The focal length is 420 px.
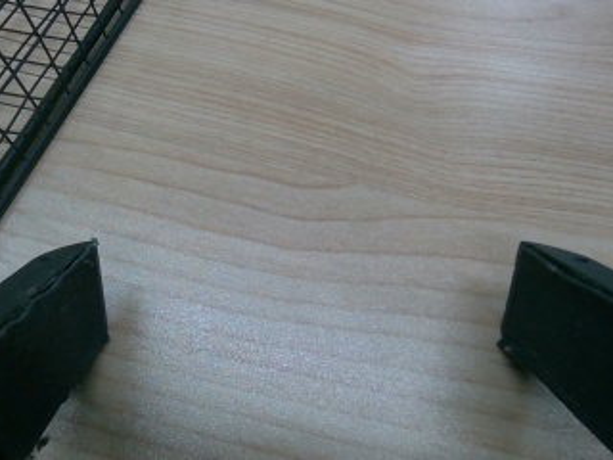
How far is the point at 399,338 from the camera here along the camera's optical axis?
97mm

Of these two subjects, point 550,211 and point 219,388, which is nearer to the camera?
point 219,388

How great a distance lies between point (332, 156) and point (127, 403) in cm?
8.1

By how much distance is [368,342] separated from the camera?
0.315 feet

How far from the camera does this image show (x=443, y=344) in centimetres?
9.8

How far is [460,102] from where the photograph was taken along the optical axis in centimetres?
13.2

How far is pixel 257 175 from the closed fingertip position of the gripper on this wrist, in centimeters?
2.5

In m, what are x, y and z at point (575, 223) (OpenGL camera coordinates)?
(0.070, 0.002, -0.115)

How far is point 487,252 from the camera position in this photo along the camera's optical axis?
0.358ft

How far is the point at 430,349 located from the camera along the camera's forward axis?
0.317 feet

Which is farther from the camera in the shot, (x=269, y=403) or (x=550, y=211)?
(x=550, y=211)

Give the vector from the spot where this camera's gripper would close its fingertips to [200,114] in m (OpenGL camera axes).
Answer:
(-0.030, 0.041, -0.010)

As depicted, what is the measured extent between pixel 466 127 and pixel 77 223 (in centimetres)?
11.3

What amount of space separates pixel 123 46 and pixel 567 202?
14.2 centimetres

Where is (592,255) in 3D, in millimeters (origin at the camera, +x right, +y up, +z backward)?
(72, -6, -111)

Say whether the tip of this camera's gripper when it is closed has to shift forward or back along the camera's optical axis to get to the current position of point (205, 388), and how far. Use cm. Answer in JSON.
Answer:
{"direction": "back", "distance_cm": 2.4}

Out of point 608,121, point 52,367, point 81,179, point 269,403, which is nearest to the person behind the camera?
point 52,367

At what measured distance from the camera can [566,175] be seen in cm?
12.2

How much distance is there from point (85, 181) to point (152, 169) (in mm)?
18

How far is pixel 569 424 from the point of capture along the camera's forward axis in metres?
0.09

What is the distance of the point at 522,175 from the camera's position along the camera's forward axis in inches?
4.77

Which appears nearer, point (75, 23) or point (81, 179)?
point (81, 179)

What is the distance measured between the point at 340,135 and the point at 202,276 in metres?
0.06

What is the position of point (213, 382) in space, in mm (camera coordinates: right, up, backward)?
(-20, -33, -89)

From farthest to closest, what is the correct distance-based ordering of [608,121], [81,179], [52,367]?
[608,121] → [81,179] → [52,367]

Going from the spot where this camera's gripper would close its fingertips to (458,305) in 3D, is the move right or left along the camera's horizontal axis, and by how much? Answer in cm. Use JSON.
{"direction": "right", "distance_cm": 3.8}

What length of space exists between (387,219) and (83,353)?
0.08 metres
